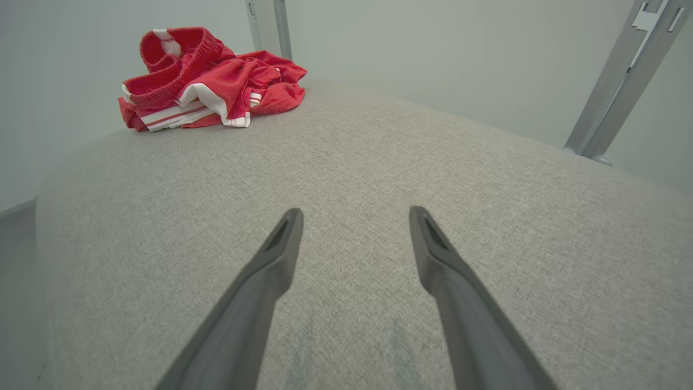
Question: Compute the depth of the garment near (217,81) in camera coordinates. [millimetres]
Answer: Roughly 319 mm

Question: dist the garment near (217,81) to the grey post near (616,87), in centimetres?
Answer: Roughly 65.9 cm

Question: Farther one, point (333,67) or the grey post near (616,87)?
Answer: Point (333,67)

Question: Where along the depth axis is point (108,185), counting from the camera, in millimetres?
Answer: Roughly 278 mm

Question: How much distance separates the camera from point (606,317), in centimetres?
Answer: Roughly 14.2 cm

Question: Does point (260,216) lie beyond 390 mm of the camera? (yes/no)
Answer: No

